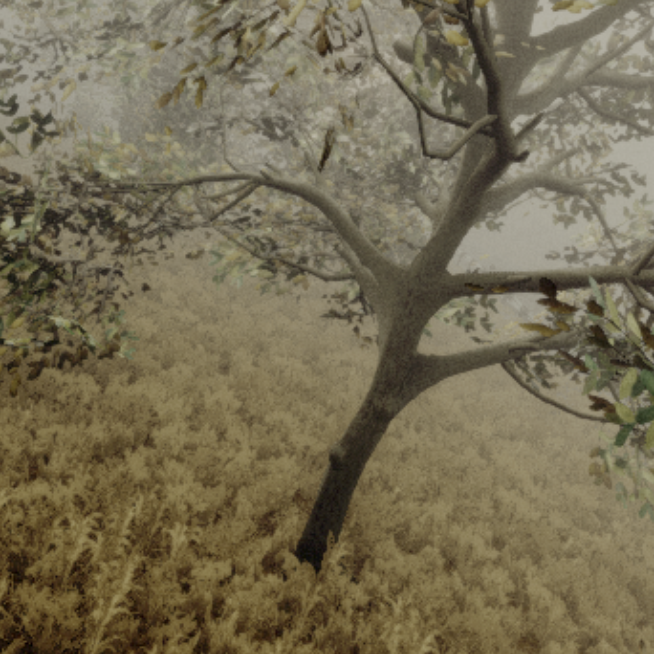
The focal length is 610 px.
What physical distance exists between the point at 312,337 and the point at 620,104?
9006 millimetres

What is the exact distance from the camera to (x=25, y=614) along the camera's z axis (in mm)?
5768

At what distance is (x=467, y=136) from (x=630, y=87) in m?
4.41

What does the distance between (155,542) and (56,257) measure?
328 cm

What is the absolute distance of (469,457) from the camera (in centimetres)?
1120

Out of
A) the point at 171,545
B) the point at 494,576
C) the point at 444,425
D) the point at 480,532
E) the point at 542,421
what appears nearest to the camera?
the point at 171,545

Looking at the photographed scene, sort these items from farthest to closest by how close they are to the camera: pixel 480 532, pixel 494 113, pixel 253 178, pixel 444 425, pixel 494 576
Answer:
1. pixel 444 425
2. pixel 480 532
3. pixel 494 576
4. pixel 253 178
5. pixel 494 113

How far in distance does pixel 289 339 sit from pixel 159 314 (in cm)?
295

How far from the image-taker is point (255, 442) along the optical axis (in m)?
9.28

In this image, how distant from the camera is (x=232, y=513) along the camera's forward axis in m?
8.20

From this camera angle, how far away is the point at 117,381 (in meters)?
9.50

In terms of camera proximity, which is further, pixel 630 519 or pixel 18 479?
pixel 630 519

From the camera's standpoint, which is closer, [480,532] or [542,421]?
[480,532]

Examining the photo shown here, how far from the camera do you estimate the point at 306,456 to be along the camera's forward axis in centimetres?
954

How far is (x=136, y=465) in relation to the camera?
24.6ft

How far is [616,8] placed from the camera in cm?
569

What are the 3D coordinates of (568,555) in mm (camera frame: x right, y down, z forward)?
(3585, 3277, 9812)

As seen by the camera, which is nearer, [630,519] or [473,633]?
[473,633]

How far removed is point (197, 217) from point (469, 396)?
43.8ft

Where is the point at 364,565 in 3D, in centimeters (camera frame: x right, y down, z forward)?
(43, 268, 768)

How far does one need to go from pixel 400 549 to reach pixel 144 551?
346 centimetres

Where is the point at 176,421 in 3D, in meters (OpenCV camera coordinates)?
(-2.19, 1.30, 9.27)

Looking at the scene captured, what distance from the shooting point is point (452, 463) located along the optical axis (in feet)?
34.6
